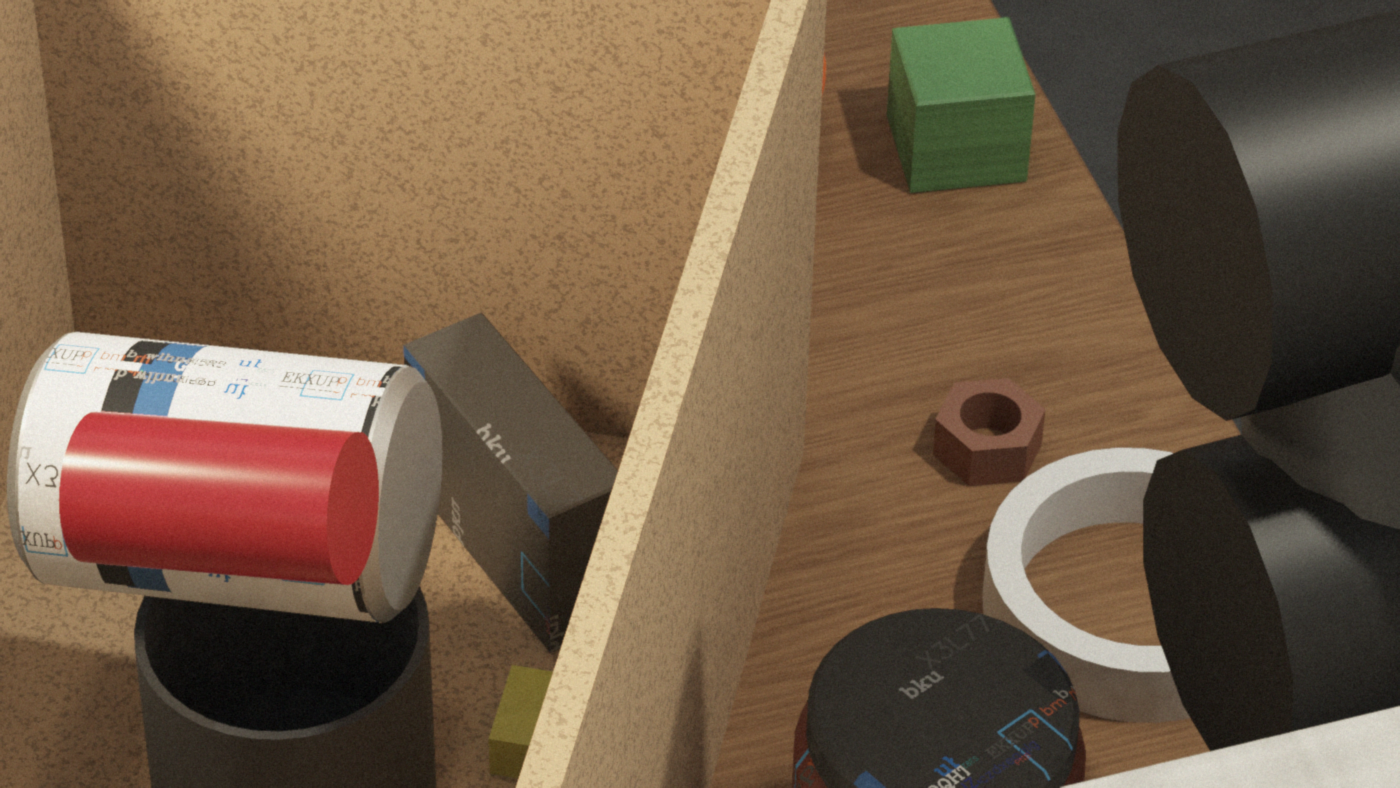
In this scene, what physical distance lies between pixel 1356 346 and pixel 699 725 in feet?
0.918

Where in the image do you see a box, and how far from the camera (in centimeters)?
(514,472), 126.4 centimeters

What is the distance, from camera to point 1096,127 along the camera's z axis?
2.689 meters

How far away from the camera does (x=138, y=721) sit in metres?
1.273

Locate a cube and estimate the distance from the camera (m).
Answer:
[960, 104], 1.431 m

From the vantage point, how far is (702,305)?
1.095 meters

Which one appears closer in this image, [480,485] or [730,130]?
[730,130]

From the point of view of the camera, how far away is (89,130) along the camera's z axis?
131.9cm

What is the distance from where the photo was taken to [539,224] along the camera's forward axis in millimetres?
1305

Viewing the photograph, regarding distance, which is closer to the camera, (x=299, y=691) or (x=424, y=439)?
(x=424, y=439)

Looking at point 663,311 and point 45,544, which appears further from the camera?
point 663,311

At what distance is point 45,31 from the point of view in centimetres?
129.3

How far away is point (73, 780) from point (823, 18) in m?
0.326

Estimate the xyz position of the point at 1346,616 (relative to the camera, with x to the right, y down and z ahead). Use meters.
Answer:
(0.164, 0.057, 1.042)

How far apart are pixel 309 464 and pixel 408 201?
0.737 ft

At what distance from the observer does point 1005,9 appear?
2774 millimetres

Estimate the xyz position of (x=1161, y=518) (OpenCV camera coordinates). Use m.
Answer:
(0.124, 0.033, 1.102)

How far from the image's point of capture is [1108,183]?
2650 mm

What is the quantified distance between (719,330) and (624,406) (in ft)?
0.786
